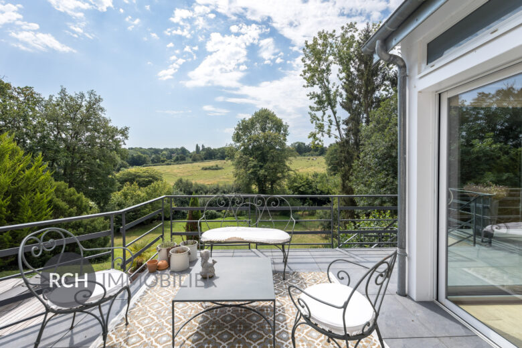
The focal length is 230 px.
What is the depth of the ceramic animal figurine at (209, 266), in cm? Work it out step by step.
Edge pixels: (207, 249), (207, 279)
Physical size ≈ 26.2 cm
Size in the image = 279 - 249 = 30 px
Depth = focal length * physical size / size in the image = 230 * 26.2 / 30 = 200.9 cm
